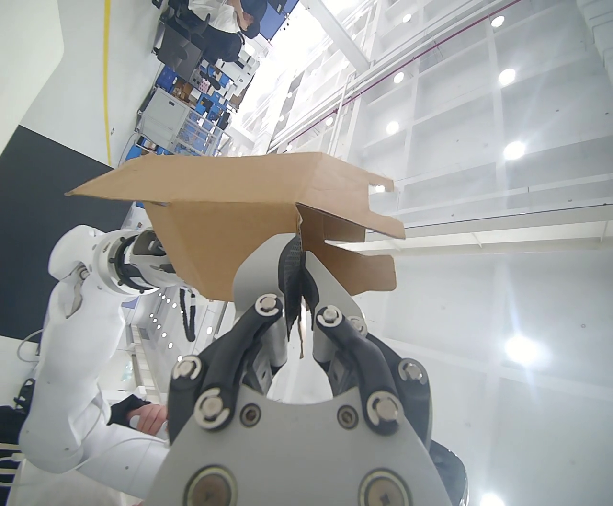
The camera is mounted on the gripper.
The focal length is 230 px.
From where the picture was taken, point (403, 341) is about twenty-one feet away.
The distance between the lens and point (197, 139) is twenty feet.
The distance of point (502, 42) from point (421, 139) is about twelve feet.
The depth of point (502, 42) is twenty feet.
In this photo, of point (531, 87) and point (421, 139), the one closer to the camera is point (531, 87).
Of point (409, 352) and point (282, 87), the one nearer the lens is point (409, 352).
Taking depth into account, point (403, 341) and point (197, 139) are twenty-six feet apart.
